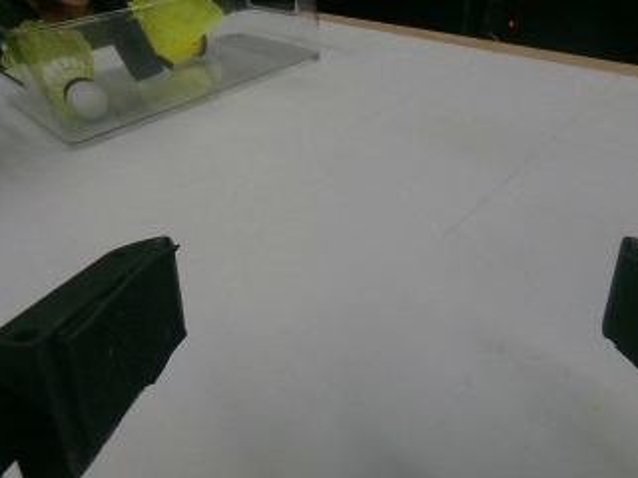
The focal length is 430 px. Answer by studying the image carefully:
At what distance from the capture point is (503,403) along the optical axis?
141 millimetres

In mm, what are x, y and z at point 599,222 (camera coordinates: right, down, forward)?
(142, -9, 207)

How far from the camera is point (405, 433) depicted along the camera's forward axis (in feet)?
0.450

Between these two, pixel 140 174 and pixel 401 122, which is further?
pixel 401 122

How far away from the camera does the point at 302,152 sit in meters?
0.287

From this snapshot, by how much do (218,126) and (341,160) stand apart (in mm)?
110

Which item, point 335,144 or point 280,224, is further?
point 335,144

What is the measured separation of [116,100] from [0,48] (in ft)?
0.241

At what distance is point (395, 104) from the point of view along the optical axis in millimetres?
336

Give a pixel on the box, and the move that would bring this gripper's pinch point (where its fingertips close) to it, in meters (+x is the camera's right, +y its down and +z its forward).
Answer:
(182, 68), offset (-0.125, -0.141, 0.239)

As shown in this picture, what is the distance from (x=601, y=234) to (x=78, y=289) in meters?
0.218

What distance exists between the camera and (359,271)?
196 mm

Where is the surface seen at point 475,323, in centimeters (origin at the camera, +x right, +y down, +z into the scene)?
(6.2, 3.4, 16.7)

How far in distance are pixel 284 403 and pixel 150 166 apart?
0.649 ft

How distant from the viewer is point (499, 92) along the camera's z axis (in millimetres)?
339

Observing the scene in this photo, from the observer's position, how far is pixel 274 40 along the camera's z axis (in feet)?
1.312

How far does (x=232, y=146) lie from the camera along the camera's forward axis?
0.303 metres

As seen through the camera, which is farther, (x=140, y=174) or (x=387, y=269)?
(x=140, y=174)
